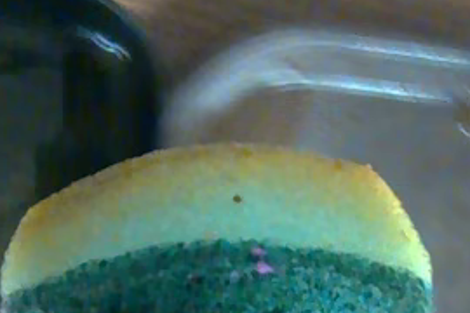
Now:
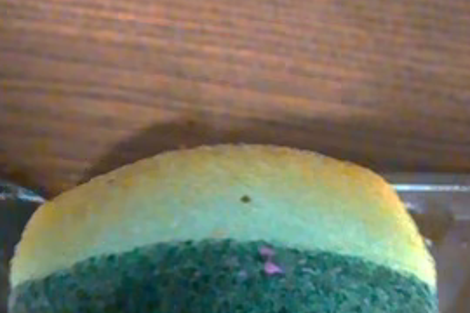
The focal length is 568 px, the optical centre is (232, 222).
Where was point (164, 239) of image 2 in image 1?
moved
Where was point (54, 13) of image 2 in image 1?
out of view
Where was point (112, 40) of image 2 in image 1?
out of view
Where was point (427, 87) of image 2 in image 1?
out of view
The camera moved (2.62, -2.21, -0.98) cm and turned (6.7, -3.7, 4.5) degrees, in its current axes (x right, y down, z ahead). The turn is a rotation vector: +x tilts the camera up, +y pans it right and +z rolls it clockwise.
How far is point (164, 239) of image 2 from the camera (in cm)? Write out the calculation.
In image 1: it moved, so can't triangulate
Depth by eye ≈ 6.3 cm
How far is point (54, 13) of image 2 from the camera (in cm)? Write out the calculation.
In image 1: out of view, so can't triangulate
Depth by eye ≈ 17.0 cm
